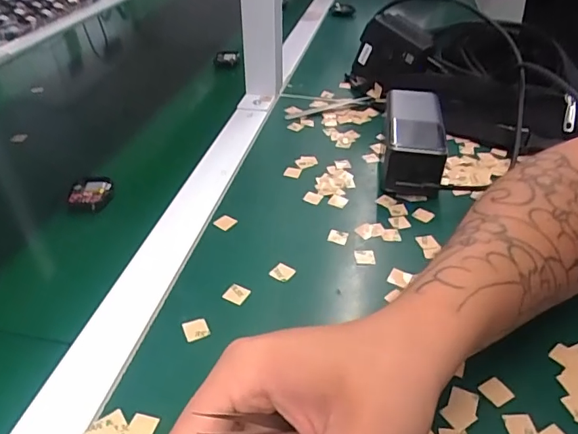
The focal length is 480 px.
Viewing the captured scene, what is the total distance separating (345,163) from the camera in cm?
48.7

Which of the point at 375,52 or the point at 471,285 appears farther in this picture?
the point at 375,52

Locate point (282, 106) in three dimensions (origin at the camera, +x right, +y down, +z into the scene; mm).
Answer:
(-8, -138, 598)

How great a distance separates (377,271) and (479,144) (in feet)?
0.784

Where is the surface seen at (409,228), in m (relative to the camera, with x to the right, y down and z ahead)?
(0.103, 0.010, 0.407)

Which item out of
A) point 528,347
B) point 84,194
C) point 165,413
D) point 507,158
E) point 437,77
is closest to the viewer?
point 165,413

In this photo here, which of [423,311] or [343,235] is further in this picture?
[343,235]

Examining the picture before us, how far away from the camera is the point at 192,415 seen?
0.184m

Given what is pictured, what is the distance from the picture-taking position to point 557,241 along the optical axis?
0.934 ft

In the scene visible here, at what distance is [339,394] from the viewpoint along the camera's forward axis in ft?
0.606

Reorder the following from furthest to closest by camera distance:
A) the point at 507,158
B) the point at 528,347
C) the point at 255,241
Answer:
the point at 507,158 → the point at 255,241 → the point at 528,347

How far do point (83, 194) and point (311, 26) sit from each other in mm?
672

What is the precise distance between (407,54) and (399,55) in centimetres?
1.3

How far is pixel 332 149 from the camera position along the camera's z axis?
0.511 metres

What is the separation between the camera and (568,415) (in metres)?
0.274

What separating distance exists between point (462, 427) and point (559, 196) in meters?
0.152

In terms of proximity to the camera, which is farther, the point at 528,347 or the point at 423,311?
the point at 528,347

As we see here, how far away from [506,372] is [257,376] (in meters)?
0.186

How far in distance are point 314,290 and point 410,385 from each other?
0.166 meters

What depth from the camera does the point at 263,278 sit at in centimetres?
35.6

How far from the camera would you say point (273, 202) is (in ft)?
1.413

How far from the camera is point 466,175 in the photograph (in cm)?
46.9

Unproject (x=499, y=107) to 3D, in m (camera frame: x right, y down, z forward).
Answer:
(0.252, -0.131, 0.572)
